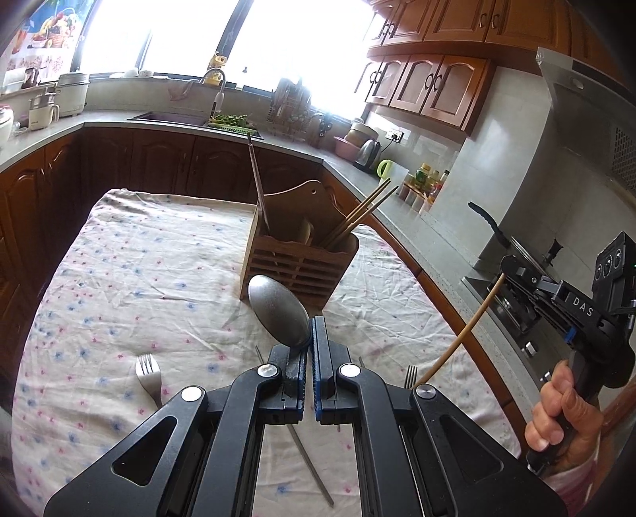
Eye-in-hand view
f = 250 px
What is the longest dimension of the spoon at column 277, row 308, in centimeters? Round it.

4 centimetres.

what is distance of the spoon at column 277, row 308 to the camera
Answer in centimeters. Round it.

It's about 10 centimetres away.

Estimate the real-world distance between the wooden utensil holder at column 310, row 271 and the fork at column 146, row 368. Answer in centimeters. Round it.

I get 25 centimetres.

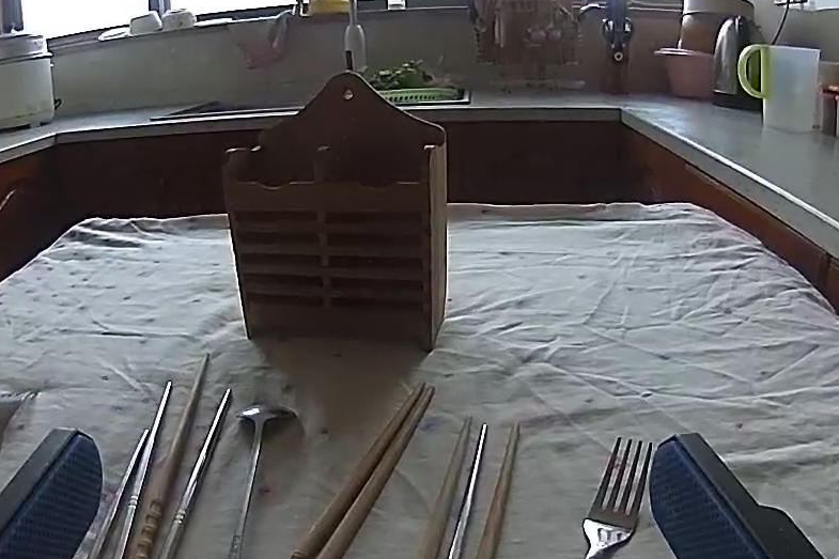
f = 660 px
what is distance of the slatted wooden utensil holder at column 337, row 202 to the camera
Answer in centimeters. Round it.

It's about 44 centimetres away.

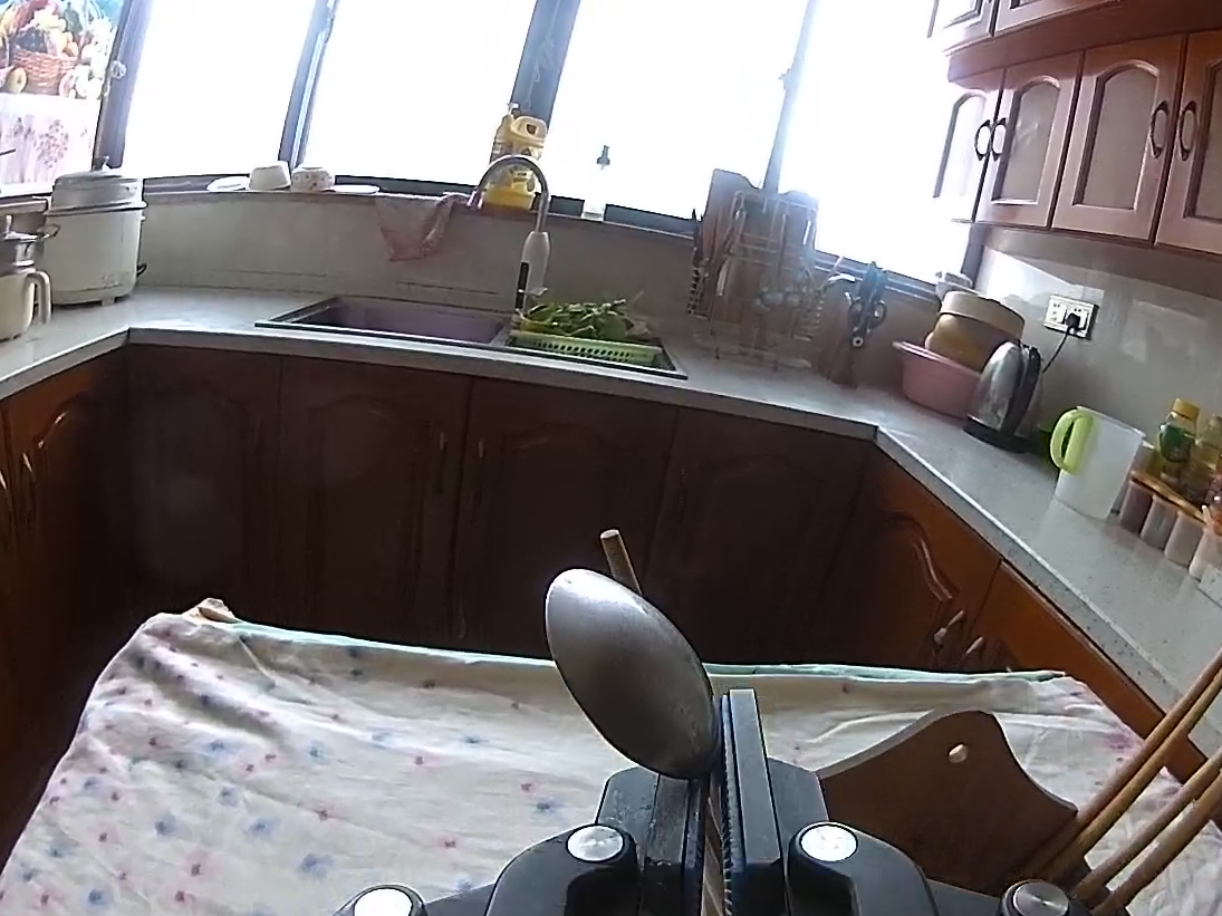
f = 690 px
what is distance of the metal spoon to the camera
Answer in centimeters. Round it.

It's about 10 centimetres away.

